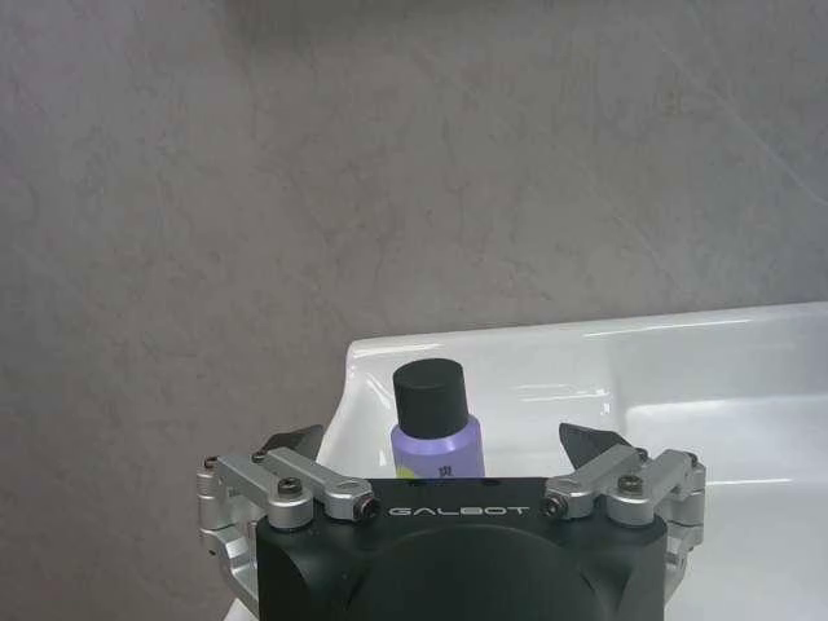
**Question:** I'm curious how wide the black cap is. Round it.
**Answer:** 3 cm

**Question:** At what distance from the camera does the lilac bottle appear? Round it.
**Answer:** 23 cm

